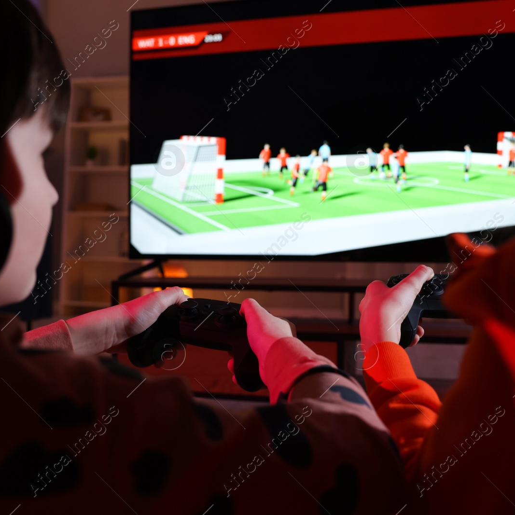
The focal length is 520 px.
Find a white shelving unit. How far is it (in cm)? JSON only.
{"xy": [95, 196], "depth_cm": 261.3}
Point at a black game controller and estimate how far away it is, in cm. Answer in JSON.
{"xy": [200, 333], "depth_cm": 59.4}
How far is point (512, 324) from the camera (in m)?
0.38
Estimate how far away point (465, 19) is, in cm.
146.0
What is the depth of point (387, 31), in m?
1.50
